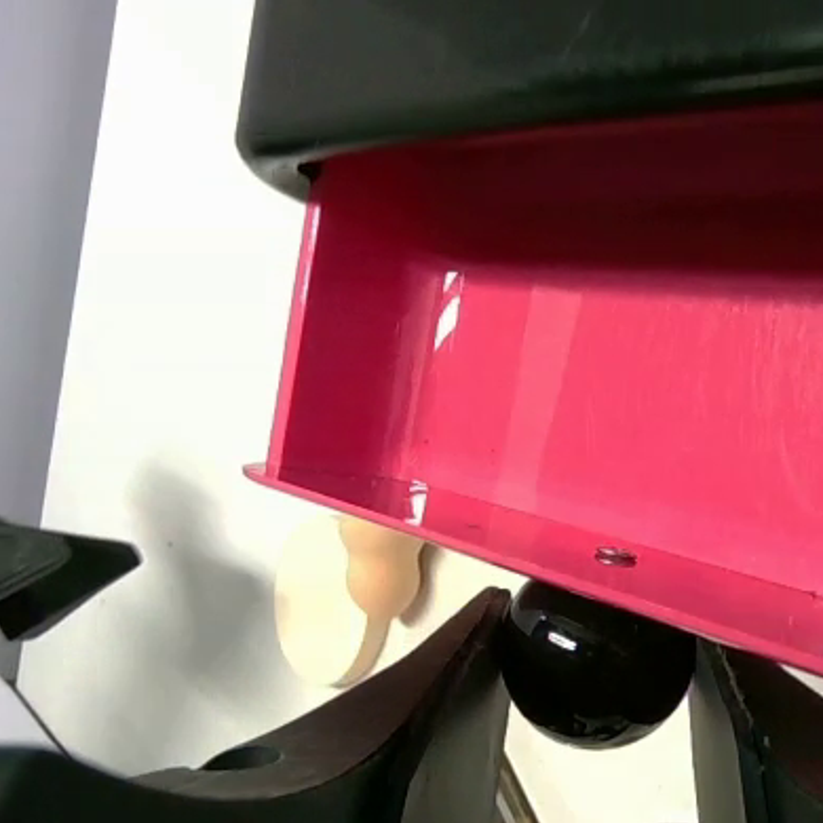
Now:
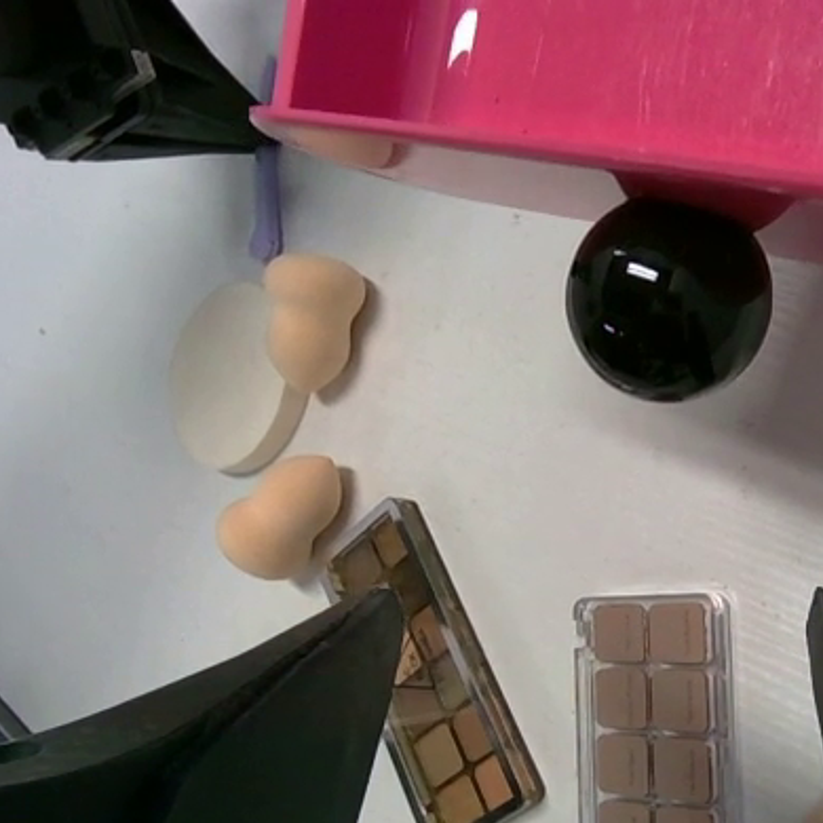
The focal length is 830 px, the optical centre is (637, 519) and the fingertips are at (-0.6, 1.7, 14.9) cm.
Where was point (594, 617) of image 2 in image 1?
out of view
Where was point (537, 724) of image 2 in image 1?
out of view
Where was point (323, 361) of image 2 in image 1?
[397, 595]
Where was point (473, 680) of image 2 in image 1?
out of view
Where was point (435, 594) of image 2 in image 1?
[512, 812]
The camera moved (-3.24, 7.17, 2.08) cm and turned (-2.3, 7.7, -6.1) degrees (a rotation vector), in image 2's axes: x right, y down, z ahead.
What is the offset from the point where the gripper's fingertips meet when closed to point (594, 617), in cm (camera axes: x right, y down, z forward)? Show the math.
In image 1: out of view, so can't triangulate
Estimated depth ≈ 27.3 cm
Right of the camera = (x - centre x) × depth / focal length = (594 - 637) × 27.3 / 830 = -1.4 cm
Down from the camera = (y - centre y) × depth / focal length = (617 - 519) × 27.3 / 830 = 3.2 cm
From the fingertips = (right, down, depth) - fingertips = (-1.4, 3.2, 27.3) - (-0.6, 1.7, 14.9) = (-0.8, 1.5, 12.4) cm
Is that point where the fingertips would close? no
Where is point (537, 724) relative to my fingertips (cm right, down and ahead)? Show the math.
In image 1: out of view, so can't triangulate
Estimated depth ≈ 29.5 cm
Right of the camera = (x - centre x) × depth / focal length = (537 - 637) × 29.5 / 830 = -3.6 cm
Down from the camera = (y - centre y) × depth / focal length = (724 - 519) × 29.5 / 830 = 7.3 cm
From the fingertips = (right, down, depth) - fingertips = (-3.6, 7.3, 29.5) - (-0.6, 1.7, 14.9) = (-3.0, 5.6, 14.6) cm
Is that point where the fingertips would close? no
